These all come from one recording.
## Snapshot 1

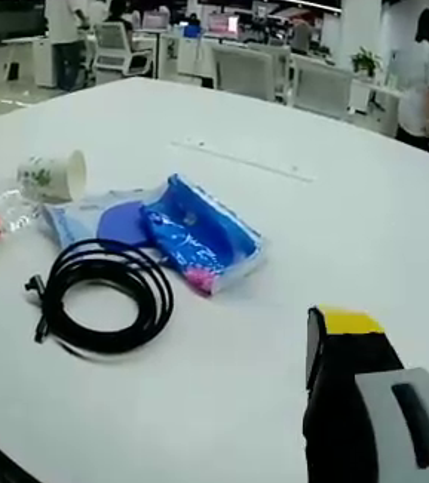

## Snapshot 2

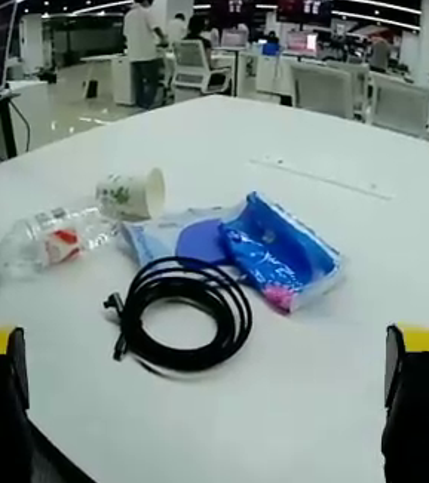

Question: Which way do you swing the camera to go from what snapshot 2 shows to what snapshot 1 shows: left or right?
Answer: right

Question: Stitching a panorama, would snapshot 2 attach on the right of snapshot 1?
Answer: no

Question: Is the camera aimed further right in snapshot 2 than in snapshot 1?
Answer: no

